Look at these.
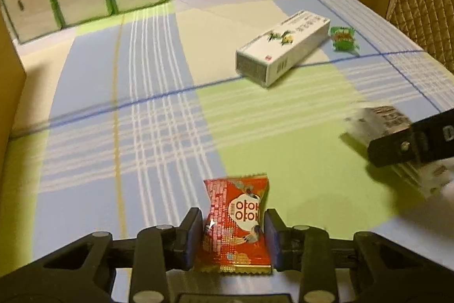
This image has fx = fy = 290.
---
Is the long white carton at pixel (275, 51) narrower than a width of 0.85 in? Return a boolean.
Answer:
False
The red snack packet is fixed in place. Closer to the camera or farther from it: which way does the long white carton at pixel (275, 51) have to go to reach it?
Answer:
closer
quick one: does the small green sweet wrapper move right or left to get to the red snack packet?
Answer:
left
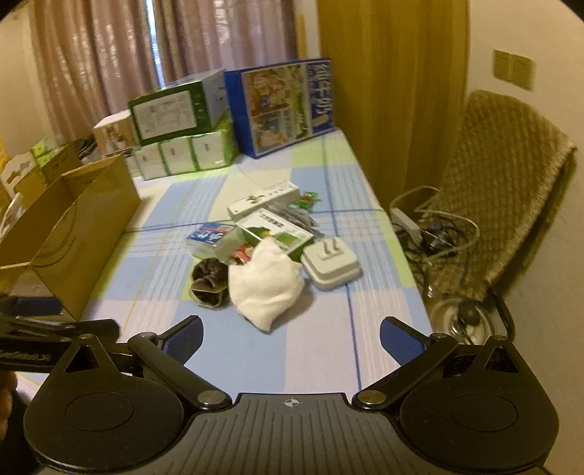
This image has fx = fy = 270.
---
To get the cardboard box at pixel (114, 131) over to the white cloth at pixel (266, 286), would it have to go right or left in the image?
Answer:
right
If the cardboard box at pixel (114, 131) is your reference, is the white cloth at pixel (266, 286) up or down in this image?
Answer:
down
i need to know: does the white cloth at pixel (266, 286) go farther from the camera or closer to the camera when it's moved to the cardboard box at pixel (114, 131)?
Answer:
farther
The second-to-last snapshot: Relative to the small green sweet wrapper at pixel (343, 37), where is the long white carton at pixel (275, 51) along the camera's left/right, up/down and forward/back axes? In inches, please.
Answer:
left by 3.4, down by 1.5, back by 1.9
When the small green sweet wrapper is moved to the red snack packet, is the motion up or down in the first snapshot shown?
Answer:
down
